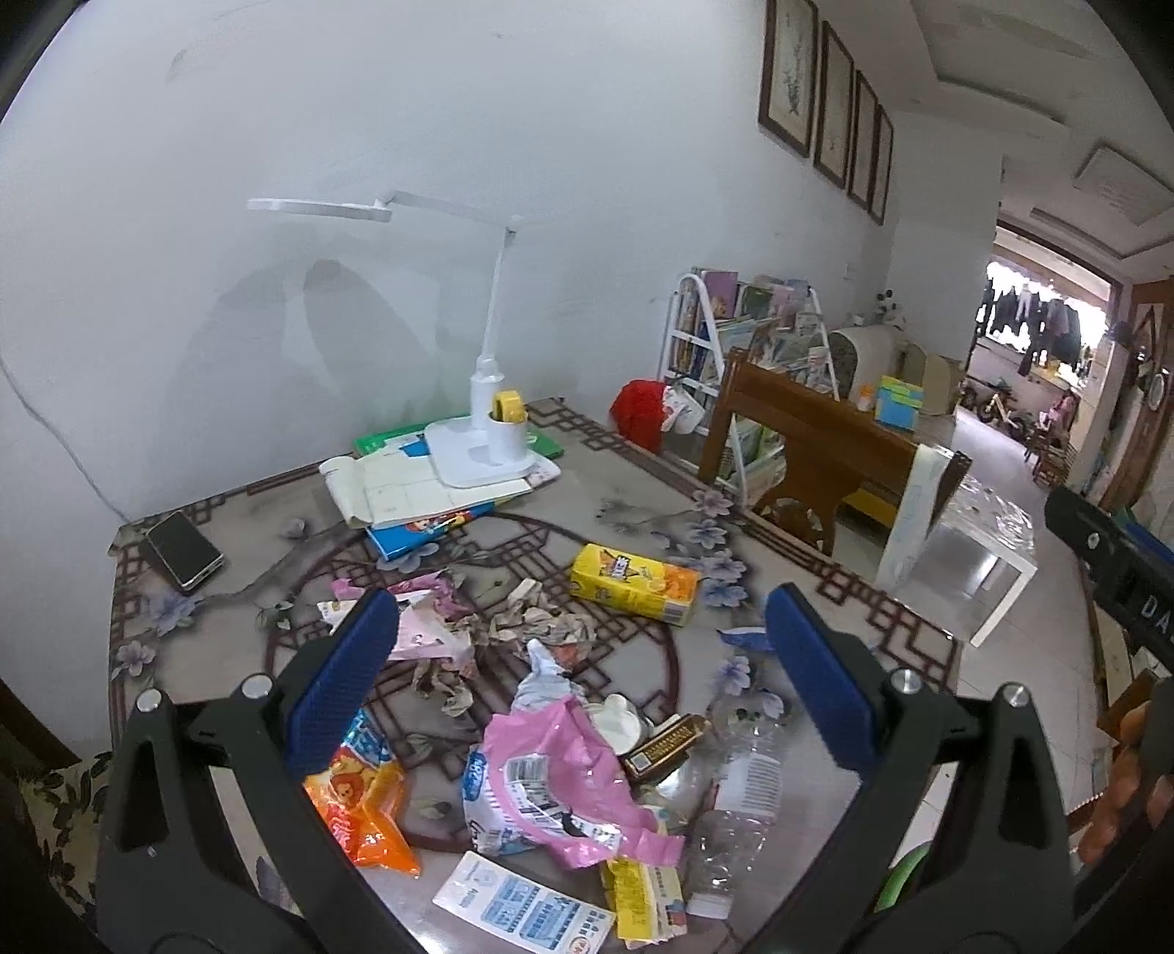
**Question:** Give an estimate of the overall length of the yellow juice box @ (613,577).
A) 66 mm
B) 133 mm
**Answer:** B

**Question:** Need the closer of the pink plastic bag @ (556,780) and the yellow juice box @ (613,577) to the camera.
A) the pink plastic bag
B) the yellow juice box
**Answer:** A

**Question:** camera to the orange snack bag @ (356,796) distance pls
A) 685 mm
B) 130 mm
C) 394 mm
D) 227 mm
**Answer:** D

